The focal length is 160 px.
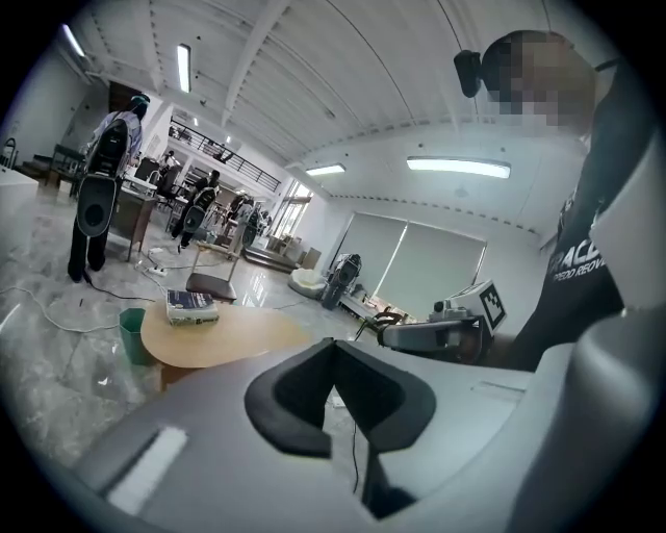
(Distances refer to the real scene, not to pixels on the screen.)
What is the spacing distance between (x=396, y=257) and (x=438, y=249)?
94.0 cm

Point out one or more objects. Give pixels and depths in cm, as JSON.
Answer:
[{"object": "coffee table", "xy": [224, 334], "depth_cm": 68.0}]

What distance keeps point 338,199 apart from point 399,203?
213.5cm

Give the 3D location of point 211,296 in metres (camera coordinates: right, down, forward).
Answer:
(-0.925, 0.248, 1.027)

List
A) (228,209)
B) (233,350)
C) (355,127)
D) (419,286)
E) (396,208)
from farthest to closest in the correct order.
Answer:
(228,209), (396,208), (419,286), (355,127), (233,350)

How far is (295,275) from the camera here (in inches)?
142.04

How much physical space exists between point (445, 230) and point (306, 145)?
344.0 cm

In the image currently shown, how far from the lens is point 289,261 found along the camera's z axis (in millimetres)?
5121

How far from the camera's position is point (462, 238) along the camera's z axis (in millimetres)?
2659

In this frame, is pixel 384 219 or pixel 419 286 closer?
pixel 419 286

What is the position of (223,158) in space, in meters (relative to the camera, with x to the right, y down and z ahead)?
(-6.002, -5.828, 6.690)

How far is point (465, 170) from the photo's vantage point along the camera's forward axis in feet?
4.14

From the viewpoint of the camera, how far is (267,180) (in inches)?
330.63

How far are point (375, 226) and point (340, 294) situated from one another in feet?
6.93

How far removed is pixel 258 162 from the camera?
7698mm

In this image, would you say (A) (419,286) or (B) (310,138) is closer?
(B) (310,138)

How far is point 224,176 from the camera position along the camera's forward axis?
23.187 ft

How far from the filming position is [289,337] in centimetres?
96.3
